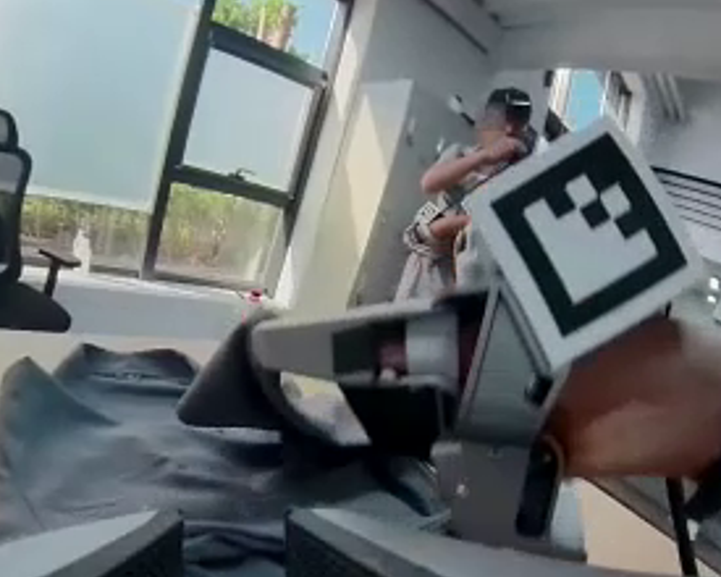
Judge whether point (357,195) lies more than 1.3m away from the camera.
yes
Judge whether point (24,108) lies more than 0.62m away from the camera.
yes
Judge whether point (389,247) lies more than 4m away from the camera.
no
